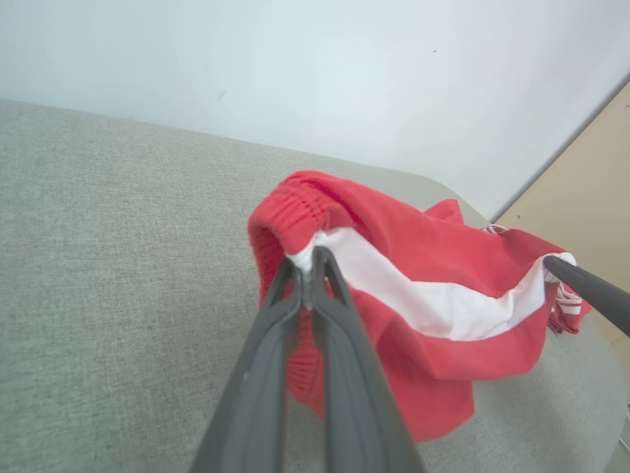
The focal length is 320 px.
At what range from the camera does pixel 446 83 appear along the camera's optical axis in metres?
0.73

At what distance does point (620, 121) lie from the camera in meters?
1.07

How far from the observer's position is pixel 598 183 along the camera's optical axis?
110.7 centimetres

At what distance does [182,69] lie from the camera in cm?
46.7

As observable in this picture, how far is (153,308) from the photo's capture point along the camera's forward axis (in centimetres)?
17.2

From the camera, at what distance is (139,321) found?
6.43 inches

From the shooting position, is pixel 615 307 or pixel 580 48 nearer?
pixel 615 307

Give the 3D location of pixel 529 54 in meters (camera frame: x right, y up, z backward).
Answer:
(0.524, 0.446, -0.794)

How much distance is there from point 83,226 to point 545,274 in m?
0.34

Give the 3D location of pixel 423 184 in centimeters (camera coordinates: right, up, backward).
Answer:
(23.5, 11.2, -70.2)

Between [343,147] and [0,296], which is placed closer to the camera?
[0,296]

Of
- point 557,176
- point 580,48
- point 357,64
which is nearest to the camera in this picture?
point 357,64

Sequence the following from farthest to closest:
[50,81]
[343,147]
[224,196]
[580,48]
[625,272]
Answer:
[625,272]
[580,48]
[343,147]
[50,81]
[224,196]

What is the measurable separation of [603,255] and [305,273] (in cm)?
140.5

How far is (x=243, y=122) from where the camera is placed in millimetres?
568

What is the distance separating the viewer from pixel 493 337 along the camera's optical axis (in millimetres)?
235

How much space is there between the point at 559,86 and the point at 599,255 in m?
0.59

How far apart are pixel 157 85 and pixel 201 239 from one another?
35.8cm

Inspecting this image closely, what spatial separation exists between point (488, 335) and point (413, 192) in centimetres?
41.5

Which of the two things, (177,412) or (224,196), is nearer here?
(177,412)

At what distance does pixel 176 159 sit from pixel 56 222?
0.14 m

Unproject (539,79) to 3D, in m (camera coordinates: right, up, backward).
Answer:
(0.608, 0.423, -0.877)

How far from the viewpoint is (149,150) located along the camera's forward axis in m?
0.29
